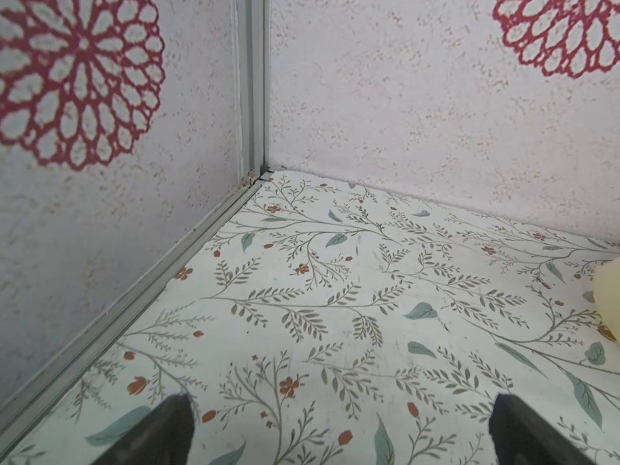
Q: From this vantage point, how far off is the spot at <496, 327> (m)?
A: 0.261 m
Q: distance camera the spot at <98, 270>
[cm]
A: 31.7 cm
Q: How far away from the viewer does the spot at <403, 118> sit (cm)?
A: 43.0 cm
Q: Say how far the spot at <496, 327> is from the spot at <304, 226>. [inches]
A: 8.2 in
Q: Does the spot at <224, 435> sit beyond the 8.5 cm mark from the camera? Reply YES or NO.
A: YES
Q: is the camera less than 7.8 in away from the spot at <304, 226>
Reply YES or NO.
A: NO
